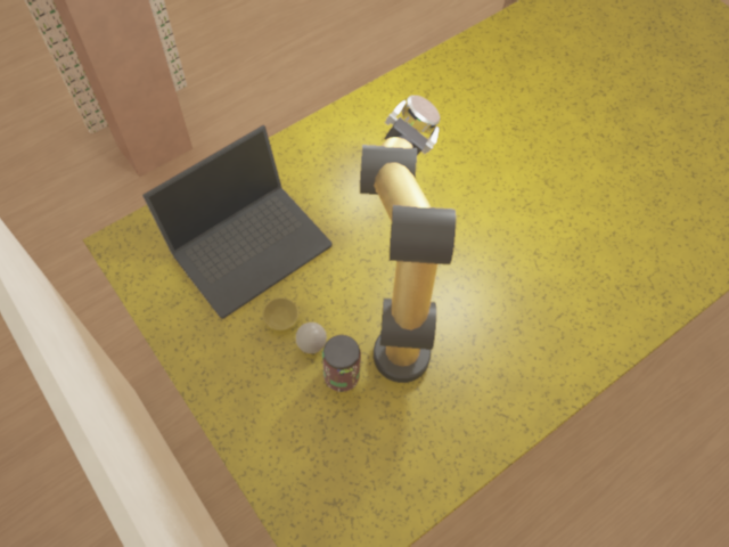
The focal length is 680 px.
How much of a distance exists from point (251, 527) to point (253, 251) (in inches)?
40.52

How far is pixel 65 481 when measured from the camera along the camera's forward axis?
2.189 m

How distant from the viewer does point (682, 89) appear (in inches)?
74.46

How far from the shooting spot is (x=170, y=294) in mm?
1537

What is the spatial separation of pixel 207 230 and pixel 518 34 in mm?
1079

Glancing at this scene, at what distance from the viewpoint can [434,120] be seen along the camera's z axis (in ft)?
4.843

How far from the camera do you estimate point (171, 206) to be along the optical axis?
1490mm

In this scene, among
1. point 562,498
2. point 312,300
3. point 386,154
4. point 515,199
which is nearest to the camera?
point 386,154

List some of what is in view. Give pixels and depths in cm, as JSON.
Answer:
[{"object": "laptop", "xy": [235, 223], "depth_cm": 162.2}, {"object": "can", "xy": [420, 114], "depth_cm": 145.7}, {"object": "ball", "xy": [311, 337], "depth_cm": 142.6}, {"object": "bowl", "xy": [280, 313], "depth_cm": 151.7}]

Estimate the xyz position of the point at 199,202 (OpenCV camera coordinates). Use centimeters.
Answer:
(-37.8, -16.3, 153.5)

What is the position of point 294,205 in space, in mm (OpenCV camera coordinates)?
(-173, -166, 1654)

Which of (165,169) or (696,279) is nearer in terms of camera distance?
(696,279)

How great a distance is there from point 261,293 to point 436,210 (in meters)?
0.573

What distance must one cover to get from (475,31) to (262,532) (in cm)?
166.4

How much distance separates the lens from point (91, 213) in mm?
2711

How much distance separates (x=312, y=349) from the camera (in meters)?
1.434

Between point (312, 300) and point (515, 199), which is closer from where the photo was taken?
point (312, 300)

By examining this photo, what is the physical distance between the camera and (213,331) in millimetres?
1496
